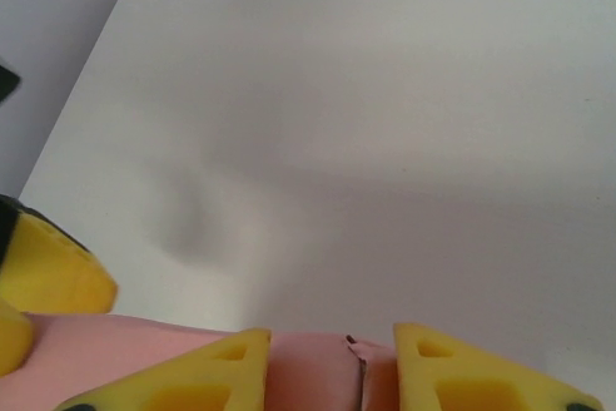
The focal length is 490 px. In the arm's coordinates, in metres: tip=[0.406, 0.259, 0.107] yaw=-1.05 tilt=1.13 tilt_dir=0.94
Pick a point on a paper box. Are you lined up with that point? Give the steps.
Paper box: pixel (311, 395)
Where the gripper would land, going straight down: (330, 348)
Offset right in the picture ≈ 0.008 m (measured parallel to the ground, though from here the point appears left of the landing spot)
Offset up in the picture ≈ -0.009 m
Picture right, in the arm's axes = (cos(yaw), sin(yaw)) = (cos(-1.05), sin(-1.05)) = (0.498, -0.867)
Picture up, in the arm's axes = (-sin(yaw), cos(yaw)) = (0.867, 0.498)
Move = offset right × picture right + offset up × picture up = 0.008 × (0.498, -0.867) + (-0.009) × (0.867, 0.498) = (-0.004, -0.011) m
Goal = tip + move = (0.406, 0.259) + (-0.004, -0.011) = (0.402, 0.248) m
Distance to move = √((-0.004)² + (-0.011)²) = 0.012 m
Lined up (within 0.02 m)? 0.012 < 0.02, so yes
